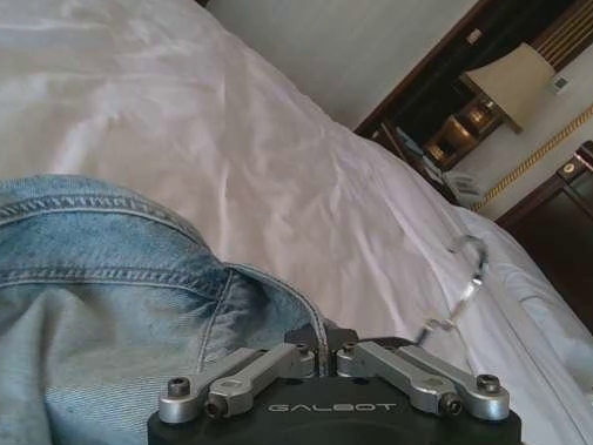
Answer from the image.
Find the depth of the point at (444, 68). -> 3.66 meters.
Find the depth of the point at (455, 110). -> 3.64 meters.
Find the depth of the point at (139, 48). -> 0.85 meters.
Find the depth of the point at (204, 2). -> 2.73 meters.
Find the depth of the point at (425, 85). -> 3.73 meters.
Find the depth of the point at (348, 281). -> 0.77 meters.
